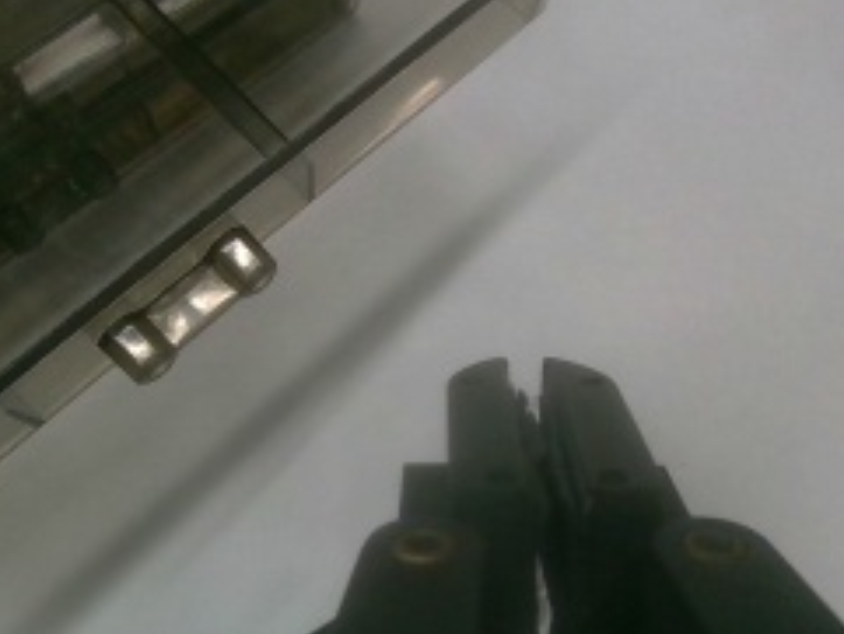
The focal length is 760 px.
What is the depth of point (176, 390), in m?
0.220
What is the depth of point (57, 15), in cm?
17.0
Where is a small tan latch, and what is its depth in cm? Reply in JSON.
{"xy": [232, 274], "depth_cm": 14.4}
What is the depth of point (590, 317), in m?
0.245
